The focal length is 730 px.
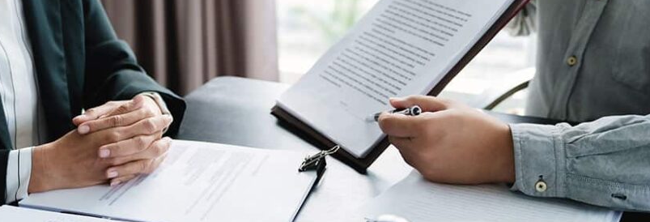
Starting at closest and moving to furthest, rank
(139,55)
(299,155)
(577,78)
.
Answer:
(299,155) < (577,78) < (139,55)

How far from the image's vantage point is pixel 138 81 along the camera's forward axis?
50.2 inches

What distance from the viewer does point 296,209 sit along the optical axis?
35.7 inches

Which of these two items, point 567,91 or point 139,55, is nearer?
point 567,91

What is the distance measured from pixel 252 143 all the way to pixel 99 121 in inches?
9.7

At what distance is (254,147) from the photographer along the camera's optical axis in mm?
1121

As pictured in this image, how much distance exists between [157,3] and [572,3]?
4.53 ft

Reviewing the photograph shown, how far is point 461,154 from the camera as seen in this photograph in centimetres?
93

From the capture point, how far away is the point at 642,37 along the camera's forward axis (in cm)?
127

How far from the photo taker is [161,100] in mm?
1203

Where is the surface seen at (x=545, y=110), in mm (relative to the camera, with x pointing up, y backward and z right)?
(1, -1512, 441)

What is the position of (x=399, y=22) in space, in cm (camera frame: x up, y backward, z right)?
(15, -122, 12)

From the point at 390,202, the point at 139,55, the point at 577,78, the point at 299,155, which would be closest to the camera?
the point at 390,202

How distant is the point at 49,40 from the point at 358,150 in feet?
1.83

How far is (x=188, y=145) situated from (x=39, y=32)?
336 mm

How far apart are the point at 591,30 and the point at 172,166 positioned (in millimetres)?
788

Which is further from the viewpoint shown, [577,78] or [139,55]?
[139,55]

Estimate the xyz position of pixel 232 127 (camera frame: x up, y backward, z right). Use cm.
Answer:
(-3, -122, -15)

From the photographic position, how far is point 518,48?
277 cm

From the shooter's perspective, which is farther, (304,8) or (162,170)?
(304,8)

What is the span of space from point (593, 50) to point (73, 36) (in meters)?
0.93

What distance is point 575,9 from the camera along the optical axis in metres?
1.38

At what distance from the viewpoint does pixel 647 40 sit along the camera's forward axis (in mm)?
1263
